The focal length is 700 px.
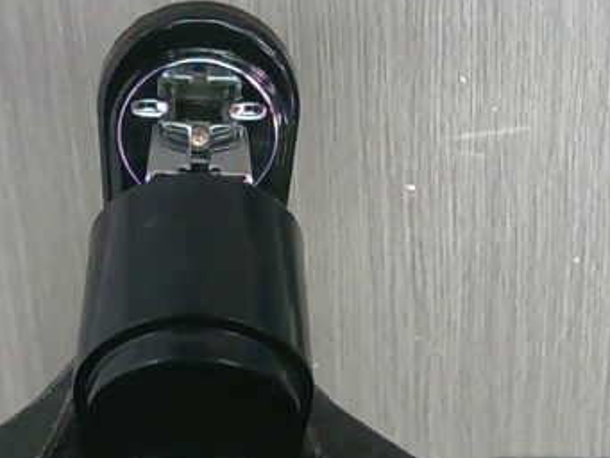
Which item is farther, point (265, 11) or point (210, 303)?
point (265, 11)

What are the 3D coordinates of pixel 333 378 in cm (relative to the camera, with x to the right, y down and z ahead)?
(1.3, 7.2, 33.8)

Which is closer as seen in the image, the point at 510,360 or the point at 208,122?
the point at 208,122

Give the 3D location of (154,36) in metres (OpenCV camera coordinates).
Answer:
(-0.026, -0.033, 0.119)

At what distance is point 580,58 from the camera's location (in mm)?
309

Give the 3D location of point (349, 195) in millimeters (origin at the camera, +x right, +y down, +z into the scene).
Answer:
(19, -14, 322)

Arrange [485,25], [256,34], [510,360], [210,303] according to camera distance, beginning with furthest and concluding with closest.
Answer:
[510,360]
[485,25]
[256,34]
[210,303]

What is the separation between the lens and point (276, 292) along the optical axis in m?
0.085

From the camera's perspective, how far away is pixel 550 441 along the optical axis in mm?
340

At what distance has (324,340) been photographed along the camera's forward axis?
33.5 cm

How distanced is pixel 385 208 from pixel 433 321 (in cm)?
5.7

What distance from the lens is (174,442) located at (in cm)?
8.2

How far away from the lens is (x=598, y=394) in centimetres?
33.4

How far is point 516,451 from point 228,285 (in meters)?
0.298

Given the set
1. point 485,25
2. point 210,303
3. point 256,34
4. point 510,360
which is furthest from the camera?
point 510,360

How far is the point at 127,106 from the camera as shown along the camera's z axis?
12.1 centimetres

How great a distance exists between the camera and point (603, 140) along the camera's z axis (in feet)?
1.031

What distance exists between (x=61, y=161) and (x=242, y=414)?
0.894 feet

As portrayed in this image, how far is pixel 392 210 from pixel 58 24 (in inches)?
6.82

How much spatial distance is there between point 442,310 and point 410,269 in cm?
2.4

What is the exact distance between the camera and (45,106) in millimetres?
320

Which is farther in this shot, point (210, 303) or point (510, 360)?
point (510, 360)

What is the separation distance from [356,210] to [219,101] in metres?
0.205
